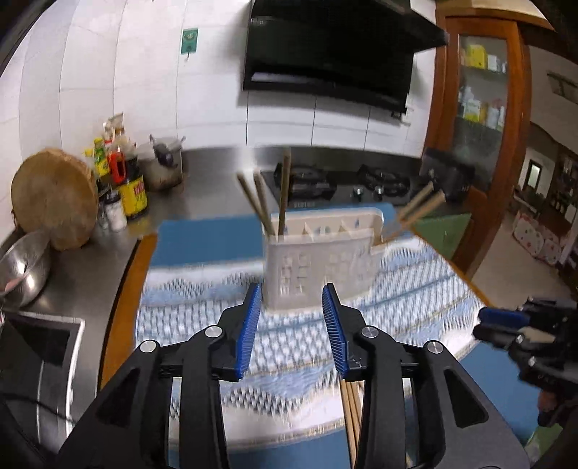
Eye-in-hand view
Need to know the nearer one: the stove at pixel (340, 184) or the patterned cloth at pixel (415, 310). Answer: The patterned cloth is in front.
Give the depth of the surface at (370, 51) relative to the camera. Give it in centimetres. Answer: Approximately 77.1 centimetres.
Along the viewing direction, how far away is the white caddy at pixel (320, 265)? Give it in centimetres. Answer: I'd say 29.9 centimetres.
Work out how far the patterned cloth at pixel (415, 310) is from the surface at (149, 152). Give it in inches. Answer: Around 36.2 inches.
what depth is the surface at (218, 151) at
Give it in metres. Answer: Depth: 0.940 metres.
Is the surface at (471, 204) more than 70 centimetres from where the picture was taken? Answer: yep
